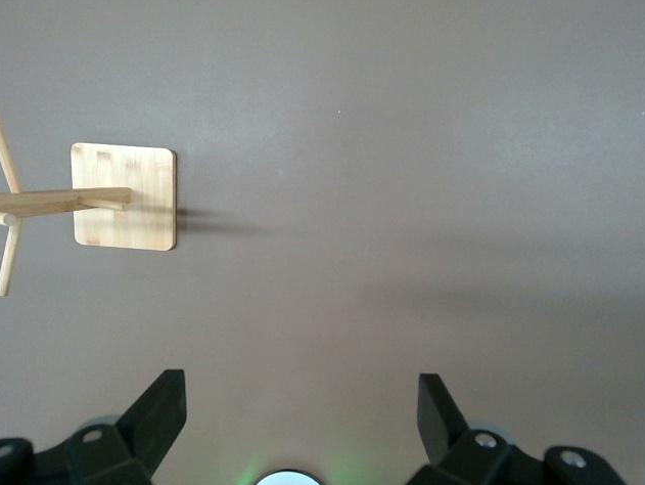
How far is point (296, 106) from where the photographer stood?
60.2cm

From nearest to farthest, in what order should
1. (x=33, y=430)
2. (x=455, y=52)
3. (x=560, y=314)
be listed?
(x=455, y=52) → (x=560, y=314) → (x=33, y=430)

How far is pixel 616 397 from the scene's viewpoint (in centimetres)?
65.8

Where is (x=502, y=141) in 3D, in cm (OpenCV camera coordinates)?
(27.4, -15.3, 59.9)

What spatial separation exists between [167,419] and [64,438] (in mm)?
766

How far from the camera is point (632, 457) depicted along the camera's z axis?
67.4cm

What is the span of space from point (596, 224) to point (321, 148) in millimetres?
448

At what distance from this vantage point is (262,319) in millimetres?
660

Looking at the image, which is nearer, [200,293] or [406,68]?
[406,68]

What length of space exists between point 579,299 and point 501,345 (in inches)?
5.68

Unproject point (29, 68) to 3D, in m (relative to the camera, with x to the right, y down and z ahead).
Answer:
(-0.448, -0.266, 0.609)

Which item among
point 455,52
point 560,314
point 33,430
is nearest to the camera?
point 455,52

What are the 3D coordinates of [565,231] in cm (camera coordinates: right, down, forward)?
(38.4, -1.7, 61.7)

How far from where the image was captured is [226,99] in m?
0.60

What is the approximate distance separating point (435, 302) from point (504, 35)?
16.32 inches

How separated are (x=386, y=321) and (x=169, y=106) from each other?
1.585 feet

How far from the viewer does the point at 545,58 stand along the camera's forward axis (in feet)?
1.89

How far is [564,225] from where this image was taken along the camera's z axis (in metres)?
0.61

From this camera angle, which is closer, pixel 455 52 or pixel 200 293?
pixel 455 52

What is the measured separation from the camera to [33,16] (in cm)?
59.6

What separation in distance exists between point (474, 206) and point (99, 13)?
2.090 feet

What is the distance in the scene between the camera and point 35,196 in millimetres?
422

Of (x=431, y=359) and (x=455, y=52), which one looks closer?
(x=455, y=52)
